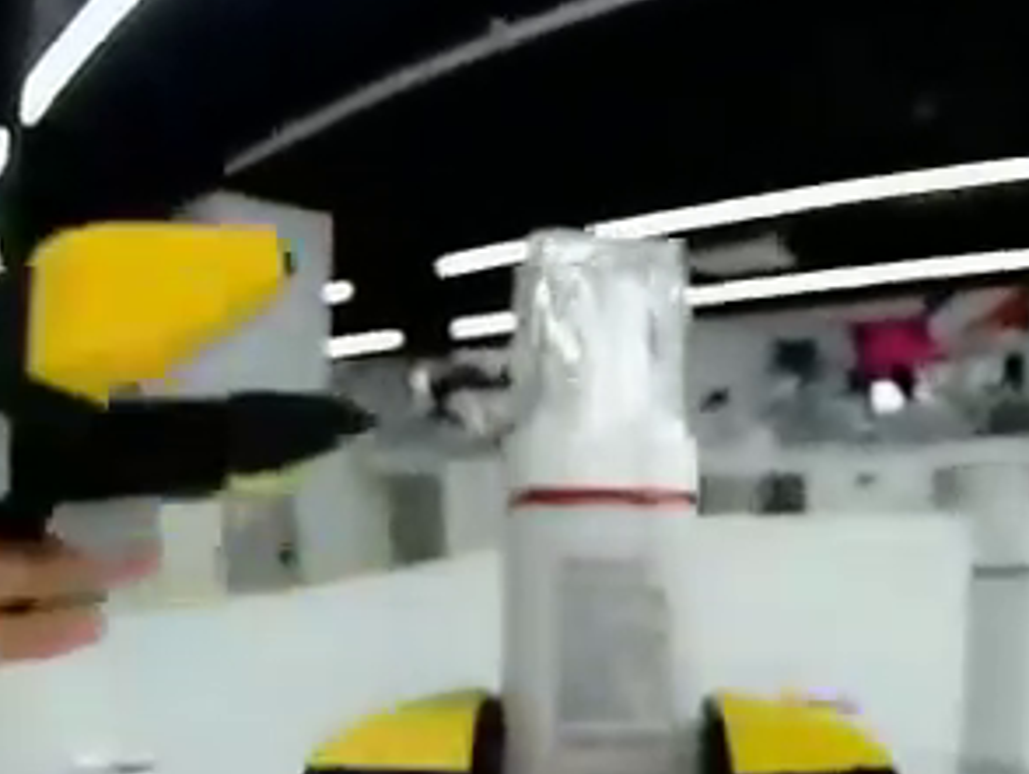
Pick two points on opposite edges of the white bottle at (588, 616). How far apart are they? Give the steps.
Real span ≈ 2.4 cm
Edge pixels: (505, 617), (687, 615)
Span in pixels = √((687 − 505)² + (617 − 615)²) = 182 px
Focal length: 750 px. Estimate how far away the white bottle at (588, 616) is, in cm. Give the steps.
Depth = focal length × real span ÷ span in pixels = 750 × 2.4 ÷ 182 = 9.9 cm
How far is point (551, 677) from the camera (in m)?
0.092
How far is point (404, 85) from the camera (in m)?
3.372
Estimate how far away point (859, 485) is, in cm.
224.5
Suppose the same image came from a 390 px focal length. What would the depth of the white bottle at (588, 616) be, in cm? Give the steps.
Depth = focal length × real span ÷ span in pixels = 390 × 2.4 ÷ 182 = 5.1 cm
